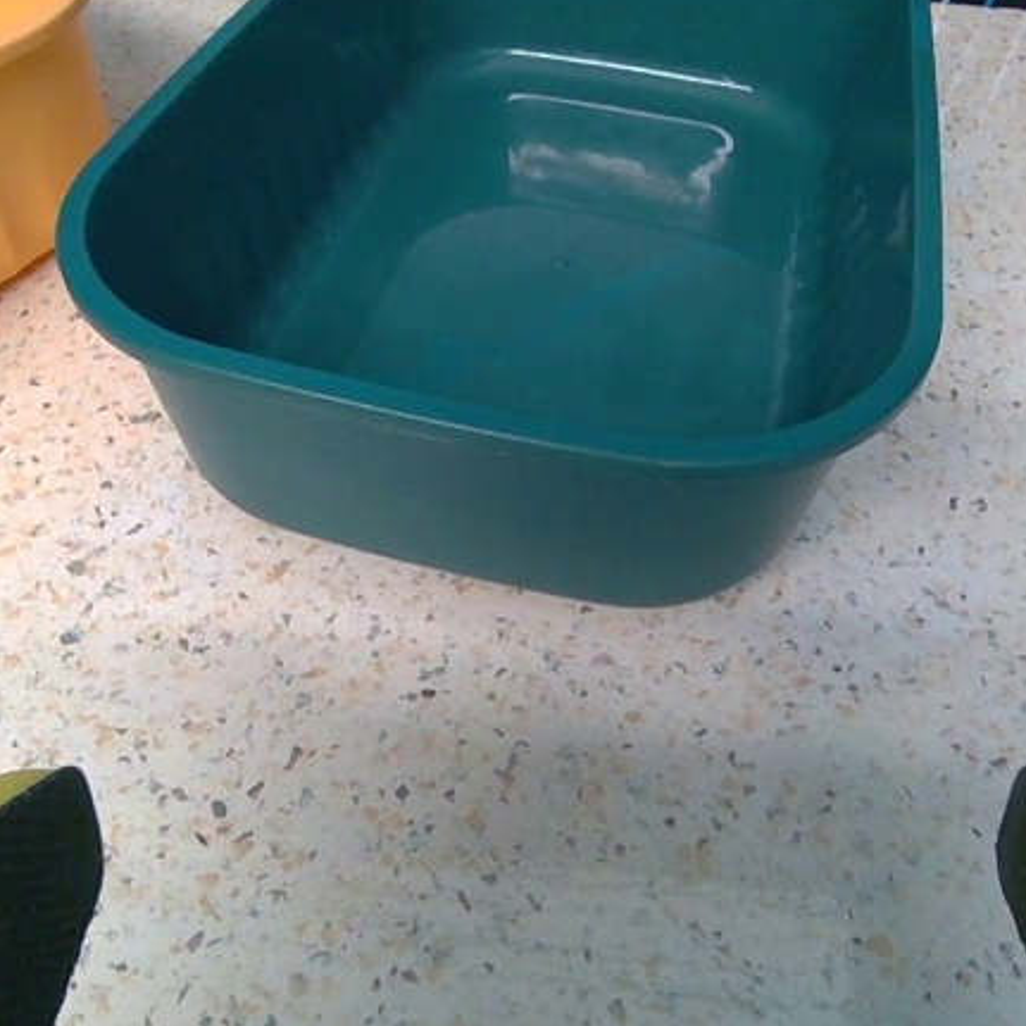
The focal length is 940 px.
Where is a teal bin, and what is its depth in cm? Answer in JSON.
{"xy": [513, 260], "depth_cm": 26.6}
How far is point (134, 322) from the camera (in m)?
0.154
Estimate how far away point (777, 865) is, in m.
0.166
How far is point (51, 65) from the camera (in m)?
0.226
